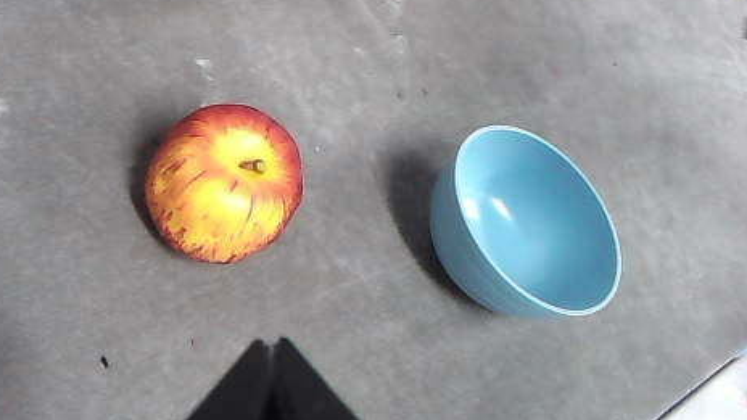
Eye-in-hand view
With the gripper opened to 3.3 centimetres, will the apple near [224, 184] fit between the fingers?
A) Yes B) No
B
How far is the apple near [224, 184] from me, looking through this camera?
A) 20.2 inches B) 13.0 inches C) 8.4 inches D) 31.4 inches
B
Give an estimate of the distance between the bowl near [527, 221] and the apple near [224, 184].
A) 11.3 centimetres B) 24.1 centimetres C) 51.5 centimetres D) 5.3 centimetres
B
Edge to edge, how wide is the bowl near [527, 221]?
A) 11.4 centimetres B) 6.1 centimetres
A
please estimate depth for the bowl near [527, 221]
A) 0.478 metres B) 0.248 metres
A
